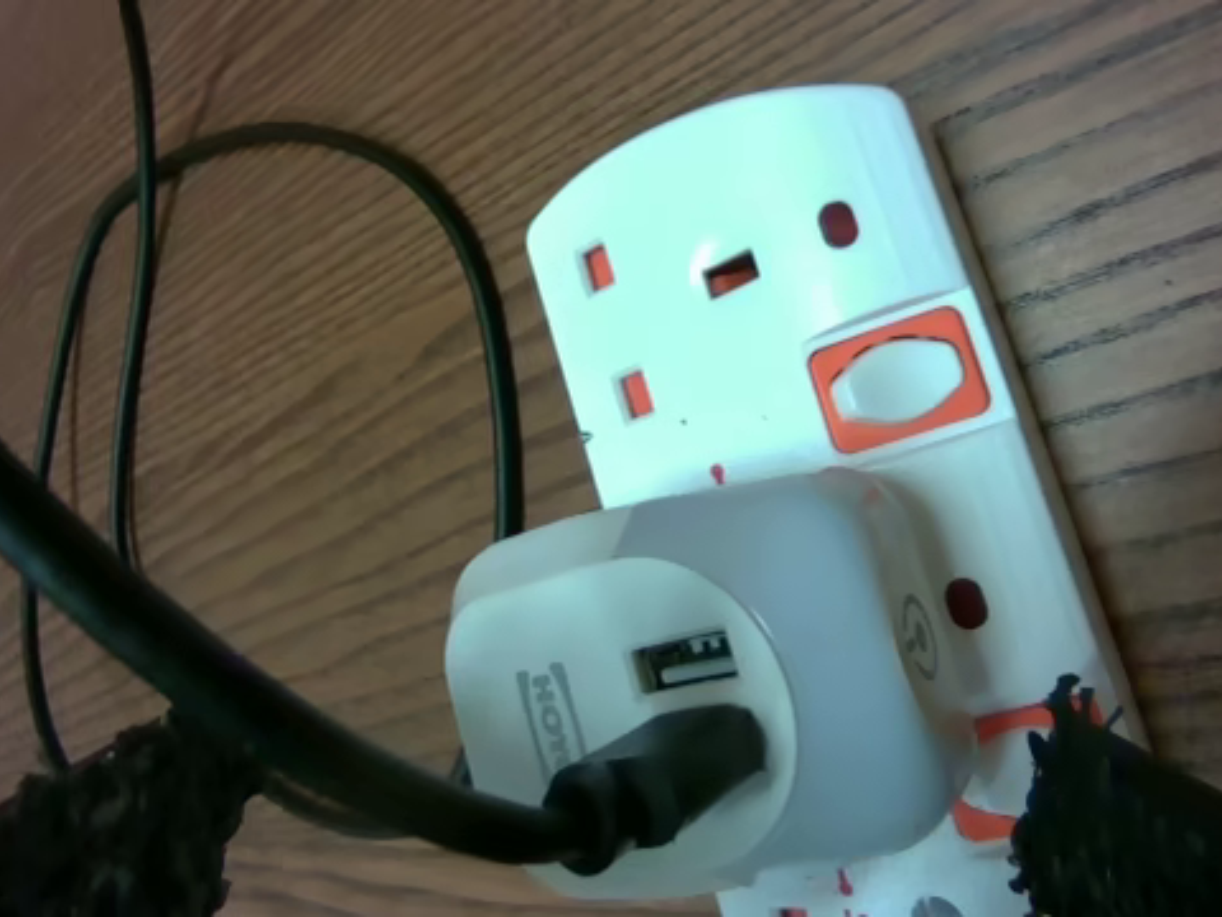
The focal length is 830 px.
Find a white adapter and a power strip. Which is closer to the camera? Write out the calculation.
White adapter: pixel (719, 597), depth: about 9.1 cm
Power strip: pixel (777, 322), depth: about 12.1 cm
Depths: 9.1 < 12.1
Closer to the camera: white adapter
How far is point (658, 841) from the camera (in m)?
0.074
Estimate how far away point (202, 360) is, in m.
0.247
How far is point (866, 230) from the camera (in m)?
0.116
